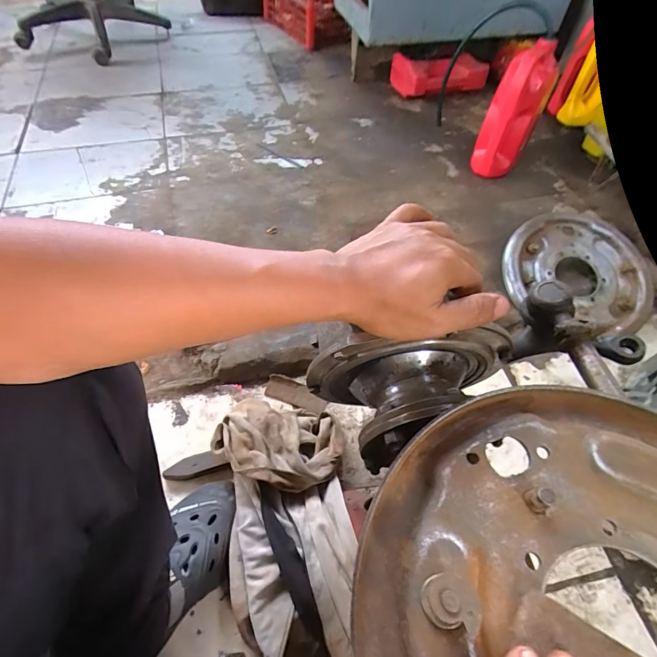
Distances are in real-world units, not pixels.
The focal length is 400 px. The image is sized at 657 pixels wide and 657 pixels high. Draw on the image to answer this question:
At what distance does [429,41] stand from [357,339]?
1.041m

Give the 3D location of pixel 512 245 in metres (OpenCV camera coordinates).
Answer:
(0.369, -0.166, 0.813)

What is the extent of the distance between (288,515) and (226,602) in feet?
0.479

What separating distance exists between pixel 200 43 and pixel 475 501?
146.1 cm

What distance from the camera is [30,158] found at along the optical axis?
1.001 m

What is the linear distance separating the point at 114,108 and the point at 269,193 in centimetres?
56.3

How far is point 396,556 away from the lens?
0.839ft

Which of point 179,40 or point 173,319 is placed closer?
point 173,319

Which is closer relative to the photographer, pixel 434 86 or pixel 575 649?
pixel 575 649

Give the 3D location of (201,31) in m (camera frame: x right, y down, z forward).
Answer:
(-0.401, -0.932, 1.250)

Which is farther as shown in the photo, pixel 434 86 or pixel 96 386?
pixel 434 86

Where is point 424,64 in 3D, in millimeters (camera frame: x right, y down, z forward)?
(257, -708, 1086)

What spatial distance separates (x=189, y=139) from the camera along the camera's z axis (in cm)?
108.8

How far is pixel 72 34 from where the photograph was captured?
1.246m

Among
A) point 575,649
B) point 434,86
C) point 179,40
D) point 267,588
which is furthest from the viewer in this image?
point 179,40

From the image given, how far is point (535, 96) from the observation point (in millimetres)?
847

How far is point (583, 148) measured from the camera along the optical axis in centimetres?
107.1

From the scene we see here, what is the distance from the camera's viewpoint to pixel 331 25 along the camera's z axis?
48.04 inches

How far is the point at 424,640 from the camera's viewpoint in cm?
22.1

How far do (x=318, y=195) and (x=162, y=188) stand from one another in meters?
0.395

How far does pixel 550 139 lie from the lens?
43.09 inches

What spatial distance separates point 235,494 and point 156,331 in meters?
0.391

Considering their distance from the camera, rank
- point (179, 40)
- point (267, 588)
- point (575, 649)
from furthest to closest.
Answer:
point (179, 40) > point (267, 588) > point (575, 649)
